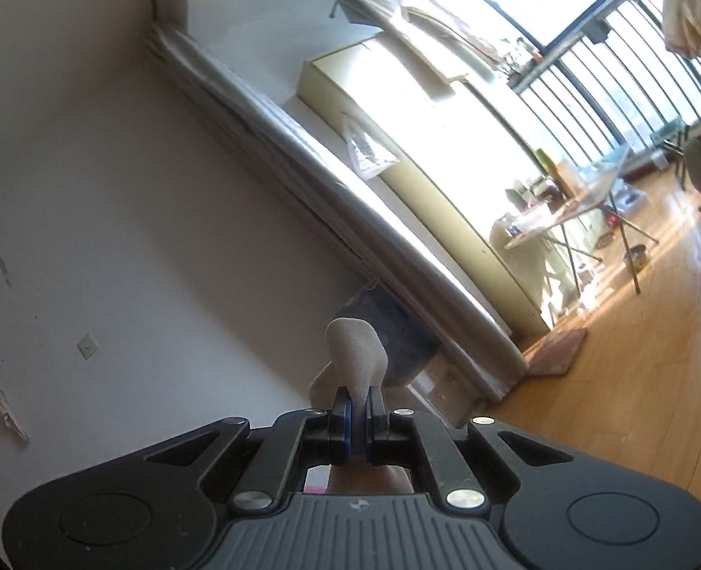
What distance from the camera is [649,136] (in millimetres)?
1605

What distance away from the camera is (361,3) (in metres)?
1.612

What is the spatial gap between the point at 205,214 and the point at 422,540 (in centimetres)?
174.3

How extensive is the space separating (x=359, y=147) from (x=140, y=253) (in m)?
1.101

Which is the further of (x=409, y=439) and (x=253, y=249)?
(x=253, y=249)

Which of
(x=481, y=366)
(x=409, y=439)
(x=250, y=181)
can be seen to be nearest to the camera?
(x=409, y=439)

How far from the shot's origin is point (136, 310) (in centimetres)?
141.7

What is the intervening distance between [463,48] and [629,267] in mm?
1485

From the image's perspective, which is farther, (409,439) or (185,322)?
(185,322)

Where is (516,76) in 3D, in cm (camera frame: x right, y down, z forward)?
(112.2, -145.7, 202.1)

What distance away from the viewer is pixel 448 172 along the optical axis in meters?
1.552

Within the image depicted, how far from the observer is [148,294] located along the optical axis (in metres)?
1.450

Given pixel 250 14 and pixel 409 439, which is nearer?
pixel 409 439

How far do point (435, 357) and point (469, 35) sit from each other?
1.862 m

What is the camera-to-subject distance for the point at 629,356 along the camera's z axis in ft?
3.086

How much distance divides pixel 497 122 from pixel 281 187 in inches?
47.03

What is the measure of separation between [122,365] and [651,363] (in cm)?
201.1

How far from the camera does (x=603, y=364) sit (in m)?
1.034

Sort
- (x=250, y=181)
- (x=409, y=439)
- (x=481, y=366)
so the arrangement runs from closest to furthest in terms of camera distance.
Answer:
(x=409, y=439)
(x=481, y=366)
(x=250, y=181)

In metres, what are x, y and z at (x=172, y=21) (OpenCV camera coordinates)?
(-0.918, -1.372, 1.342)

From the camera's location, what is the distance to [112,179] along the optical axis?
1502 millimetres

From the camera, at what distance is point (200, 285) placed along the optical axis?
1526 mm

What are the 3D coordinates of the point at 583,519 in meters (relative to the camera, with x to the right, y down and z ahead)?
(0.038, 0.038, 0.041)
